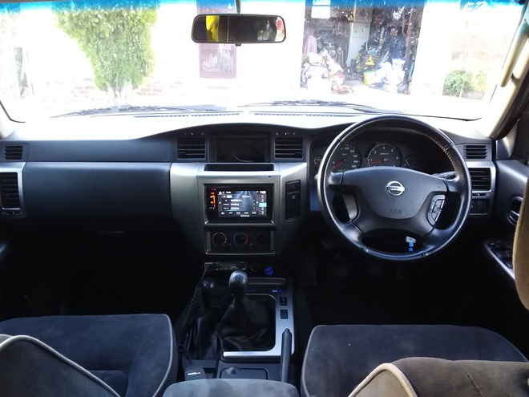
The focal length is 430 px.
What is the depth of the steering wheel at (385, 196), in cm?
112.5
